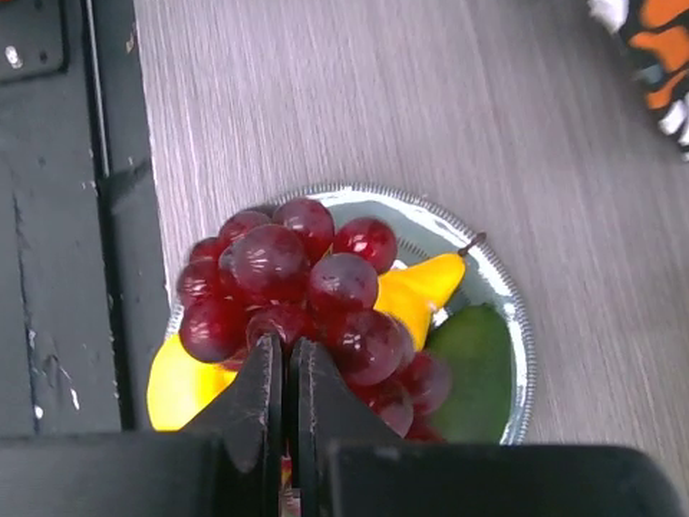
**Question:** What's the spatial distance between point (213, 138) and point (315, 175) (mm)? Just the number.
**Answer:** 75

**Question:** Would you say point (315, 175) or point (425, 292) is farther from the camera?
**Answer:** point (315, 175)

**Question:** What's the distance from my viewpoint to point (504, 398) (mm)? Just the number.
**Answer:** 296

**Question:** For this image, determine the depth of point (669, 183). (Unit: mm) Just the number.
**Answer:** 352

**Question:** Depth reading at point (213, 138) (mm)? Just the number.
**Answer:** 379

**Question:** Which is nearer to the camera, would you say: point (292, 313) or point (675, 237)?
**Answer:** point (292, 313)

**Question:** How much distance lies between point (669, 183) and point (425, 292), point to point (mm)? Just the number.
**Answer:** 172

